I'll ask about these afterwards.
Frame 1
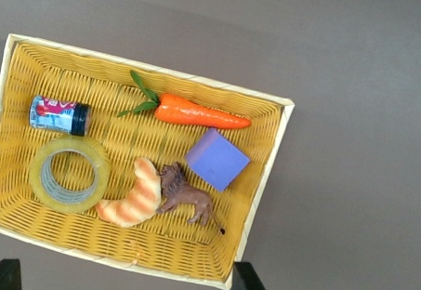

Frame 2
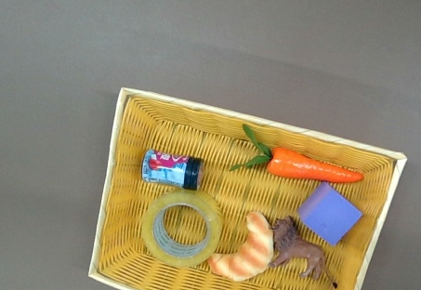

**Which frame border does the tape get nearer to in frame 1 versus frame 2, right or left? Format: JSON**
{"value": "left"}

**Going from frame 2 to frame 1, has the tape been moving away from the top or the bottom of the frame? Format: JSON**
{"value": "the bottom"}

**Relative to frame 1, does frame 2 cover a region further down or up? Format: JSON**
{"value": "up"}

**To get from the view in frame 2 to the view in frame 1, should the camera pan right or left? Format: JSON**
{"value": "right"}

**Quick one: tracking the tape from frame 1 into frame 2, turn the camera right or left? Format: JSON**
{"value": "right"}

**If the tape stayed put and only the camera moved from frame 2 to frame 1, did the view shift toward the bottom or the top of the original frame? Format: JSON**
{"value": "the bottom"}

